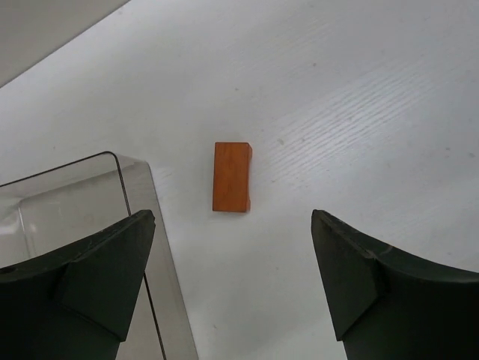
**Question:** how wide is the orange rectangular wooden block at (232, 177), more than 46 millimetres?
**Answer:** no

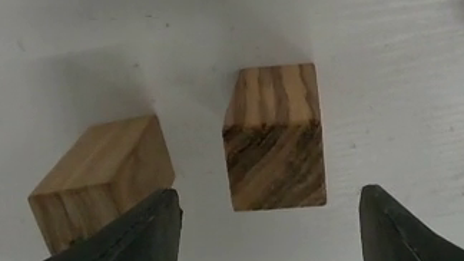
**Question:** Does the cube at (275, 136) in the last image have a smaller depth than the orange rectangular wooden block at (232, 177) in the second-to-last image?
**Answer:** yes

